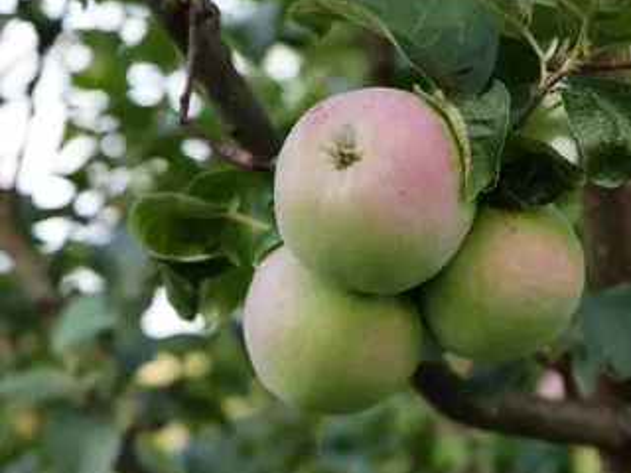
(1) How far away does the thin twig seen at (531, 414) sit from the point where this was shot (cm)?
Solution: 82.3 centimeters.
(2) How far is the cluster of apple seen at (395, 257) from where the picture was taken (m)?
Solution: 0.659 meters.
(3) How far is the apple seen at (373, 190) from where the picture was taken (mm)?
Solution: 654 millimeters.
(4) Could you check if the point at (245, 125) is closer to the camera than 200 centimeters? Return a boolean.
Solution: True
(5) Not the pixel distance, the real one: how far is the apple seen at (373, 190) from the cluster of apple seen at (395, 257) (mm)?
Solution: 24 millimeters.
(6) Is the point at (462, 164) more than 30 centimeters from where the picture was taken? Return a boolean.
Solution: True
